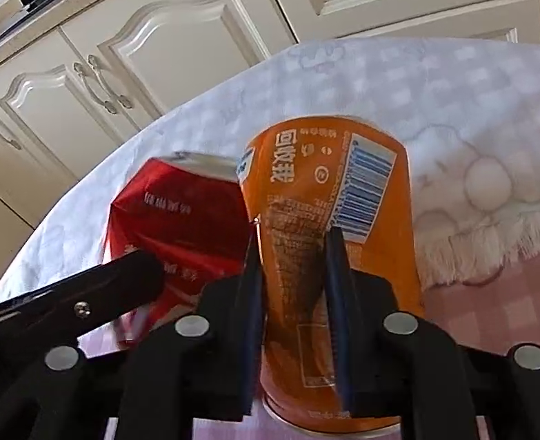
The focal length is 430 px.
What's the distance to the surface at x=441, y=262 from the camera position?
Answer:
0.175 m
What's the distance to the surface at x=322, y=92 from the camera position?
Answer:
0.275 m
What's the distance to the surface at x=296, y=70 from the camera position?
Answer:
0.304 m
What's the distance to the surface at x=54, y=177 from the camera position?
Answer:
1.119 m
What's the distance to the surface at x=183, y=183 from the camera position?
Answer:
0.169 m
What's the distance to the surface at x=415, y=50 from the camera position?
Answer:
0.258 m
